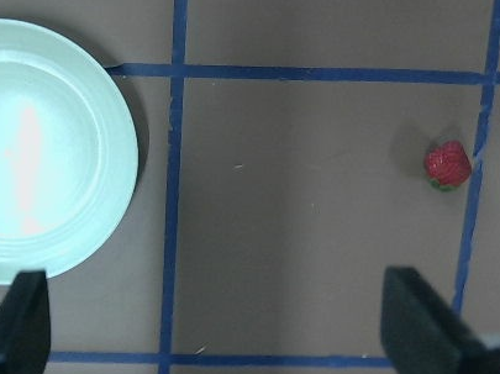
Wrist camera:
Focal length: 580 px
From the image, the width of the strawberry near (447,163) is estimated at 0.031 m.
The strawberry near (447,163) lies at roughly 0.430 m from the camera.
